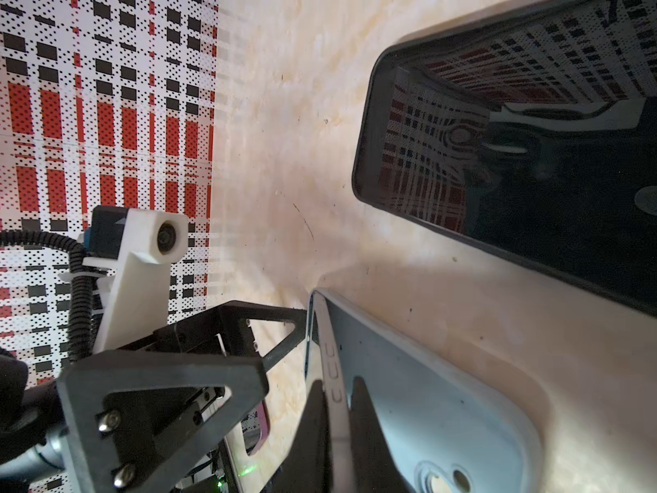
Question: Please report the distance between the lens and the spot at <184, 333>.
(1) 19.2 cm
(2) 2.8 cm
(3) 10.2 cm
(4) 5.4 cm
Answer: (1)

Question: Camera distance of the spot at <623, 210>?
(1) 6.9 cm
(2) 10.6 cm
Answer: (1)

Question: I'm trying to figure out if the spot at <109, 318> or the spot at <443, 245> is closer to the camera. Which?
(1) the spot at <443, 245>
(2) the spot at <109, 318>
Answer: (1)

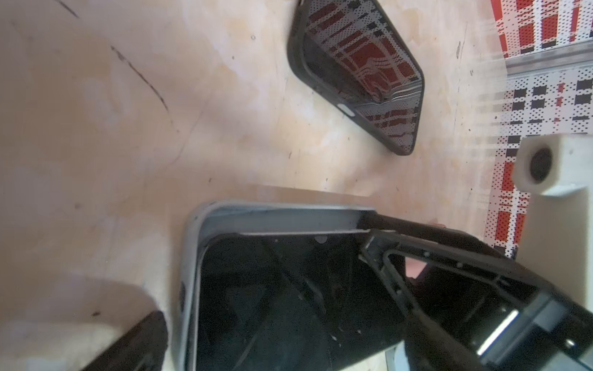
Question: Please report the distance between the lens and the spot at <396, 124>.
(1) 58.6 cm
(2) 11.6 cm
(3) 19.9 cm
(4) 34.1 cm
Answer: (3)

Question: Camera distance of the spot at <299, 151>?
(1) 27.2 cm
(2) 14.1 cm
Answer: (2)

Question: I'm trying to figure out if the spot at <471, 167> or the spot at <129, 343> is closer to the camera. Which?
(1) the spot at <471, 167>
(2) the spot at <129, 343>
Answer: (2)

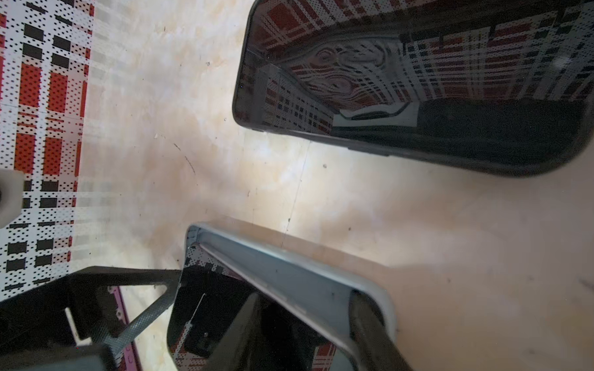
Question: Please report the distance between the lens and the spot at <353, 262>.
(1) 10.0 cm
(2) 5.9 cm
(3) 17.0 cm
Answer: (1)

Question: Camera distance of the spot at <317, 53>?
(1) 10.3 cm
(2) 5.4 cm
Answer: (1)

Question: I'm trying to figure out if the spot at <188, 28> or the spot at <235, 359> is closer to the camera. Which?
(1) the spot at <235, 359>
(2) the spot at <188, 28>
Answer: (1)

